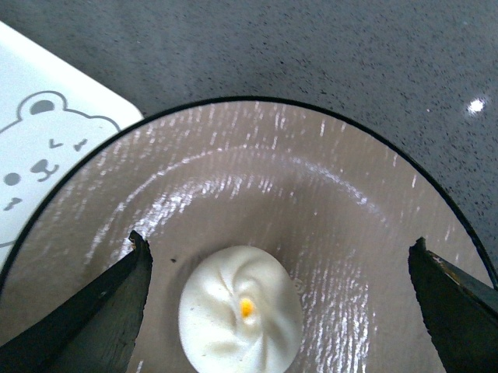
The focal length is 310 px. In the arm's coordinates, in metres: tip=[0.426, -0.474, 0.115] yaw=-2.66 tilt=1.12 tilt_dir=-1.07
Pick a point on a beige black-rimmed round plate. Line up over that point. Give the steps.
Beige black-rimmed round plate: pixel (310, 172)
Where the gripper would land: (270, 288)
Gap right in the picture ≈ 0.026 m
Gap up in the picture ≈ 0.070 m
Picture right, in the arm's axes = (cos(yaw), sin(yaw)) = (cos(-2.66), sin(-2.66)) = (-0.886, -0.463)
Picture up, in the arm's axes = (-sin(yaw), cos(yaw)) = (0.463, -0.886)
Move = gap right · picture right + gap up · picture up = 0.026 · (-0.886, -0.463) + 0.070 · (0.463, -0.886) = (0.009, -0.074) m
New position = tip + move = (0.426, -0.474) + (0.009, -0.074) = (0.435, -0.548) m
Distance to move = √(0.009² + (-0.074)²) = 0.075 m
Lined up already (within 0.02 m)? 0.075 ≥ 0.02, so no
